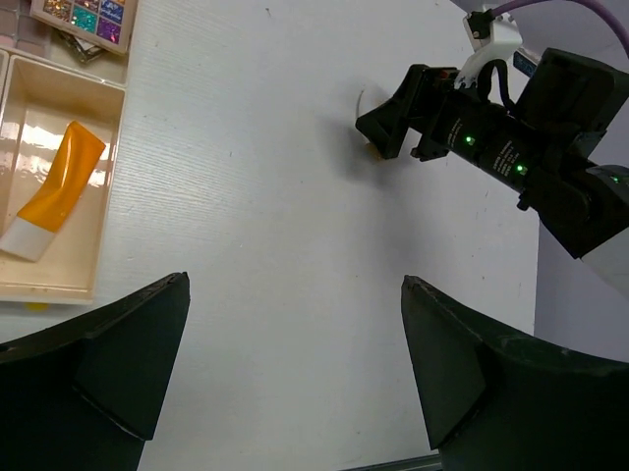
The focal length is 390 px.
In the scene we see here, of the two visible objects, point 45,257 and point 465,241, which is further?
point 465,241

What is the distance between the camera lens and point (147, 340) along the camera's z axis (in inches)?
4.45

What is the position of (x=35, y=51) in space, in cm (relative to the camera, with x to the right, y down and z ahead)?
(-22.7, -15.7, 31.9)

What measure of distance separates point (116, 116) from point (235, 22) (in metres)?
0.181

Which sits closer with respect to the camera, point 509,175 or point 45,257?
point 45,257

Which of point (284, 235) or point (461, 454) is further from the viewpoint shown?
point (284, 235)

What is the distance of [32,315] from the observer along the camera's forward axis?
0.321 meters

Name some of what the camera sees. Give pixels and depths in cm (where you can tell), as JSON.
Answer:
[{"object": "orange white-capped tube", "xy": [58, 186], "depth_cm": 30.7}, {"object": "wooden tray", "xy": [48, 291]}, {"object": "multicolour palette", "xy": [84, 18], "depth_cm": 32.0}]

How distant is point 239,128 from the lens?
0.419m

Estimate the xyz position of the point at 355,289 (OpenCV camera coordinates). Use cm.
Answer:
(6.2, 6.5, 49.4)

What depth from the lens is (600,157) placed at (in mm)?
698

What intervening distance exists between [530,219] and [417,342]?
2.269 feet

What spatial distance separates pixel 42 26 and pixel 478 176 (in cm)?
59.5

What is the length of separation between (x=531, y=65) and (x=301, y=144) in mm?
565

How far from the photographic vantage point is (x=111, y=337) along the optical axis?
9.2 cm

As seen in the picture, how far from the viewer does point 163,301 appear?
0.125m

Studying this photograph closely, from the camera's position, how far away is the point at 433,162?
1.888 ft

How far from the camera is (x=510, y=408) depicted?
0.069m
